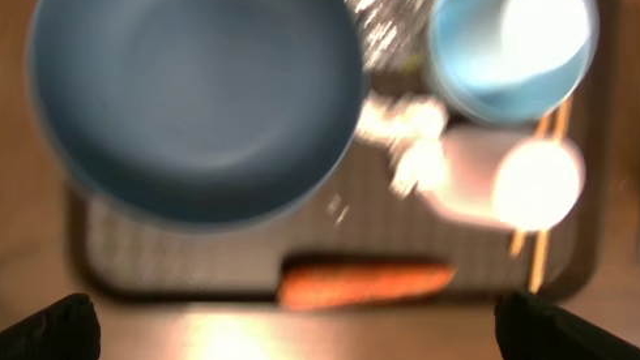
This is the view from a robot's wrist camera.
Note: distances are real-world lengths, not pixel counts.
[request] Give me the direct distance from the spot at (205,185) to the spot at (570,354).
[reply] about 0.254 m
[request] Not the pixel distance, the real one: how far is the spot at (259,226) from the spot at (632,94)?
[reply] about 0.330 m
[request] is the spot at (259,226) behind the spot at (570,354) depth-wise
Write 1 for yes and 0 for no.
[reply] 1
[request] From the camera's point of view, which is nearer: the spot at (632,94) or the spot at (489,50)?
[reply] the spot at (489,50)
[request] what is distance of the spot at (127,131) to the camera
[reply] about 0.289 m
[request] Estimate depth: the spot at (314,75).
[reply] about 0.306 m
